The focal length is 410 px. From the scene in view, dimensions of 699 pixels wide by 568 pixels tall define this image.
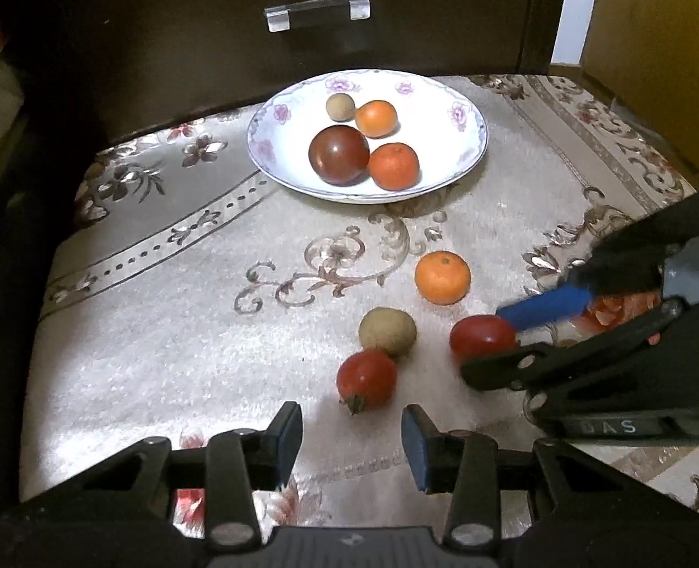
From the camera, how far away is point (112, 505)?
0.191 feet

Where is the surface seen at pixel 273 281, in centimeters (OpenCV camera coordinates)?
(-4.6, -0.2, 24.5)

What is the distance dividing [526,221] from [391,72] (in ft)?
0.606

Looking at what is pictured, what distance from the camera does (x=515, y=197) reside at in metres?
0.280

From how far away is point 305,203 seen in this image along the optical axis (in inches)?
11.22

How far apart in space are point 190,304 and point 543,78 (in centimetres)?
42.9

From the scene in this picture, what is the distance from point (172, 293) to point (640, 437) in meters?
0.251

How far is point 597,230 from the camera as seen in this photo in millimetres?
258

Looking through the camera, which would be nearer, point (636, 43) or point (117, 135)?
point (117, 135)

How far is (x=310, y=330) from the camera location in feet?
0.732

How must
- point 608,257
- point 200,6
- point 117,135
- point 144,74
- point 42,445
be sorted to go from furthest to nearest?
point 117,135 → point 144,74 → point 200,6 → point 42,445 → point 608,257

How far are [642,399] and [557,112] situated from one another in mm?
361

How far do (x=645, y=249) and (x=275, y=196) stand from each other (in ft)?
0.782

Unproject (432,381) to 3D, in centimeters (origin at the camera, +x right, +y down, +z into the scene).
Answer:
(4.2, 4.9, 20.3)

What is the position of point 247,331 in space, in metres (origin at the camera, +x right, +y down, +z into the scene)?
(-0.057, 0.026, 0.224)

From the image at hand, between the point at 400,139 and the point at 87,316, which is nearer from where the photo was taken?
the point at 87,316

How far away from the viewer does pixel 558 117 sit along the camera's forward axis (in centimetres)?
34.7

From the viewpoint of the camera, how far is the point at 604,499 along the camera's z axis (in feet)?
0.192

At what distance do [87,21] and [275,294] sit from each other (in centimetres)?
29.5

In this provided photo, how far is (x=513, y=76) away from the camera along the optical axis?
0.381 meters

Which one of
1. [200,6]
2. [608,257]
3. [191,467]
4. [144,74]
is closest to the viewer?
[191,467]

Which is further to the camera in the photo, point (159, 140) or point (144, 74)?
point (159, 140)

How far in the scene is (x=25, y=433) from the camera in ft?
0.592
